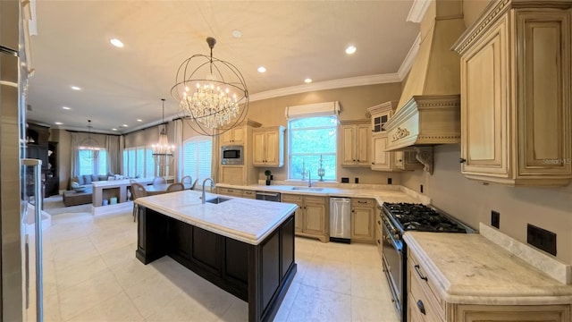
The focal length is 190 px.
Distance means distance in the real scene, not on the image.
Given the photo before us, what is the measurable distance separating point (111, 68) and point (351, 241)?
5.36 meters

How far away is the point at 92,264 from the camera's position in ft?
9.07

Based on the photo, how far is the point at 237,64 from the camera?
3389mm

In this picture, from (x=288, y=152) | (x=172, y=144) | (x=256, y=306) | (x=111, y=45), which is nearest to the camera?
(x=256, y=306)

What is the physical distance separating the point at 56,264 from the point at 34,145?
323 inches

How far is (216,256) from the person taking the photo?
2326 millimetres

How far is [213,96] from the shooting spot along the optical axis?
268 cm

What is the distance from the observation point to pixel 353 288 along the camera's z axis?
225cm

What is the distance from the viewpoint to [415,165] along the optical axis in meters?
2.72

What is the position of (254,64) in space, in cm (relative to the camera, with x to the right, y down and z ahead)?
(-56, -170, 339)

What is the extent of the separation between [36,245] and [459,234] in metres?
2.64

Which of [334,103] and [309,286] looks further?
[334,103]

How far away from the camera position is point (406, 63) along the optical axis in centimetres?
321

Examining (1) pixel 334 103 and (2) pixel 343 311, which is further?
(1) pixel 334 103

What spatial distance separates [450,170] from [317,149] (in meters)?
2.63

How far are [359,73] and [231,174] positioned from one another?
140 inches

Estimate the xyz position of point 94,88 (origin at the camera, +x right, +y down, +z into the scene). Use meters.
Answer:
(-4.39, -1.67, 4.39)

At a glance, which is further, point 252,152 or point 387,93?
point 252,152

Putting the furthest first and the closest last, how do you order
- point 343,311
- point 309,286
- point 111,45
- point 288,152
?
point 288,152 → point 111,45 → point 309,286 → point 343,311

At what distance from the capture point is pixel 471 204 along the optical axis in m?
1.69

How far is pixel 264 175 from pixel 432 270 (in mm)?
4028

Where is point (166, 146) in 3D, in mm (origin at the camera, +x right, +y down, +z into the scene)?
(-3386, -419, 5441)

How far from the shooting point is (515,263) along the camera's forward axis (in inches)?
44.3
